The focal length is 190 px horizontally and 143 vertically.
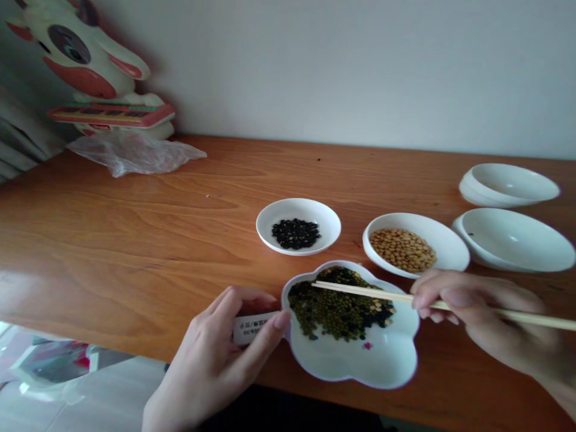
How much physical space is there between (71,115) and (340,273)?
72.6 cm

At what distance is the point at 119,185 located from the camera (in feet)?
1.24

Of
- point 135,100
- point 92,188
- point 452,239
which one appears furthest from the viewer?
point 135,100

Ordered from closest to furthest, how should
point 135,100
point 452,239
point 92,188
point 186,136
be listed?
1. point 452,239
2. point 92,188
3. point 135,100
4. point 186,136

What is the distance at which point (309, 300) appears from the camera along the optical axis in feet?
0.77

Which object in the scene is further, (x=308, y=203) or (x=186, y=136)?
(x=186, y=136)

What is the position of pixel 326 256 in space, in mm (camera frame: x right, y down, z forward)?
(58, 83, 289)

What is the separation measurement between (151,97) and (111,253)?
18.11 inches

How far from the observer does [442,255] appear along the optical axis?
0.27m

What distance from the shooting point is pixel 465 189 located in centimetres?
36.0

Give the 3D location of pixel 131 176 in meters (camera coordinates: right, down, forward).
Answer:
(-0.351, -0.118, 0.394)

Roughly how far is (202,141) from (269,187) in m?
0.30

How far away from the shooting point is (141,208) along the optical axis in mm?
339

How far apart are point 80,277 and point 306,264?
330 millimetres

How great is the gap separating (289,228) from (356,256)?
115 mm

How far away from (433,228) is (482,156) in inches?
15.88

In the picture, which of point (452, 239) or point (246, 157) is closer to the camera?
point (452, 239)

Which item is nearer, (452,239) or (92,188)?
(452,239)

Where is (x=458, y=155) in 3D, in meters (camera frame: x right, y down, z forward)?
(0.409, -0.195, 0.480)

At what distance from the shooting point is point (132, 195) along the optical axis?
36.1cm

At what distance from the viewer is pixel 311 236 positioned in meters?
0.30

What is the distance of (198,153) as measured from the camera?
424 mm

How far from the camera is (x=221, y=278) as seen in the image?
25.6 cm
